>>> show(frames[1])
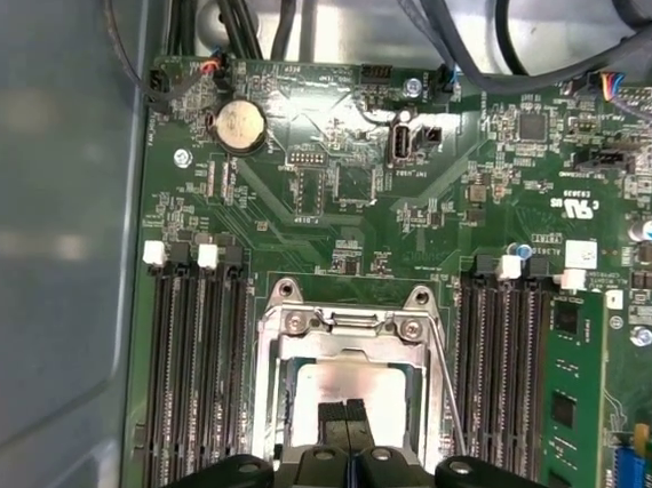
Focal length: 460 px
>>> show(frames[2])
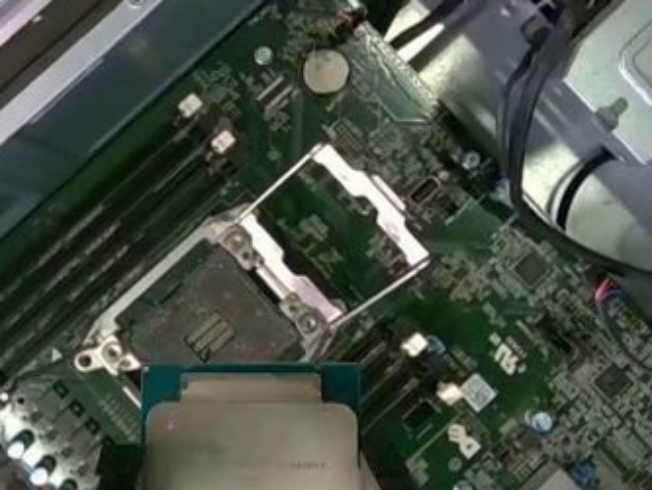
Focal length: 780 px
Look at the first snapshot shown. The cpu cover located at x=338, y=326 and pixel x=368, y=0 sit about 5.8 inches from each other.
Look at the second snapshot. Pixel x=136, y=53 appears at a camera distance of 9.8 inches.
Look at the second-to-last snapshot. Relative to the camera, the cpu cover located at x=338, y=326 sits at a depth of 7.1 inches.
